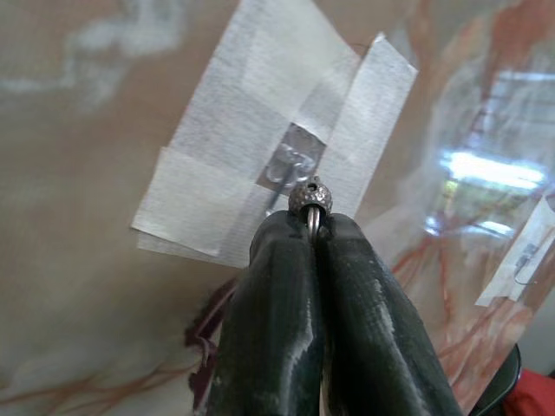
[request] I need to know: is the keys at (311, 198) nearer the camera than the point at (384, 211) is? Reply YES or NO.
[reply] YES
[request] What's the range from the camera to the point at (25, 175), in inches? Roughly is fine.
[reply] 3 in
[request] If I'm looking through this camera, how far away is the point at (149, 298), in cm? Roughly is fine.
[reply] 11 cm
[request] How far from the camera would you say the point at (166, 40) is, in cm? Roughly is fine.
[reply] 9 cm
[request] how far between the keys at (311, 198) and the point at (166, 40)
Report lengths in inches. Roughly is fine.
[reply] 2 in
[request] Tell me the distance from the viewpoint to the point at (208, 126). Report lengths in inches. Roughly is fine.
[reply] 4 in
